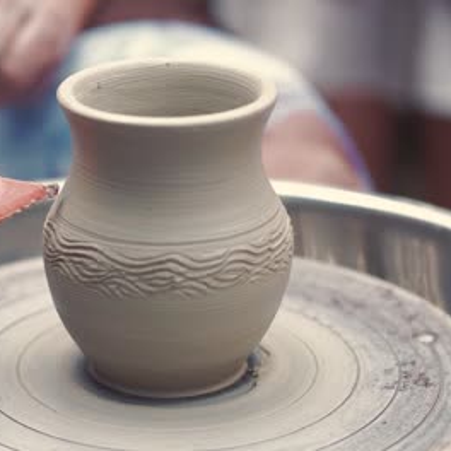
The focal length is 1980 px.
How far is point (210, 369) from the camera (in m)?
0.831
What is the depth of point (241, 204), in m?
0.815
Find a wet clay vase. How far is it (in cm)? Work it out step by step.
Position in the image: (168, 224)
Opposite edges: (164, 60), (168, 395)
Size in pixels = sqrt((168 - 164)^2 + (395 - 60)^2) = 335 px
Physical size ≈ 13.7 cm
Depth = focal length * physical size / size in pixels = 1980 * 13.7 / 335 = 81.0 cm
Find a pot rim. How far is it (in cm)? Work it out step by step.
Position in the image: (164, 120)
Opposite edges: (57, 93), (275, 96)
Size in pixels = sqrt((275 - 57)^2 + (96 - 93)^2) = 218 px
Physical size ≈ 9.0 cm
Depth = focal length * physical size / size in pixels = 1980 * 9.0 / 218 = 81.7 cm
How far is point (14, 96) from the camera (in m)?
1.253
